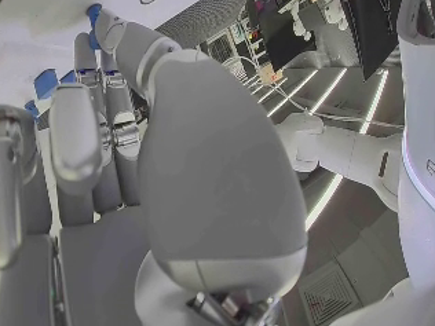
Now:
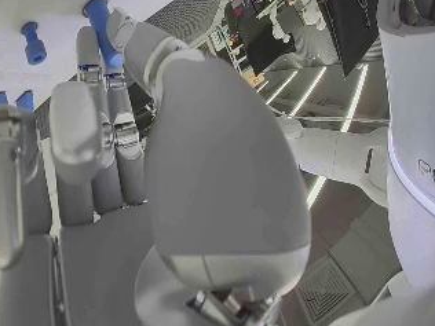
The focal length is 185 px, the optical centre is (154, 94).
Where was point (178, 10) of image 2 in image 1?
[212, 2]
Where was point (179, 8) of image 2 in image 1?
[214, 1]
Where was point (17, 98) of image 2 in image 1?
[62, 76]
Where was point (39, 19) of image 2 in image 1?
[104, 2]
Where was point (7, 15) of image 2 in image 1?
out of view
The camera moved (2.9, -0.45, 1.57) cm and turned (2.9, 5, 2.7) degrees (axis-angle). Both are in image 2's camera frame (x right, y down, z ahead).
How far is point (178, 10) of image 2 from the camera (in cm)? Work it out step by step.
Match in image 1: (212, 2)
Lens distortion: too large to triangulate
Depth ≈ 27.8 cm
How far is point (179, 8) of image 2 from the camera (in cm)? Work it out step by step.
Match in image 1: (214, 1)
Lens distortion: too large to triangulate
Depth ≈ 27.9 cm
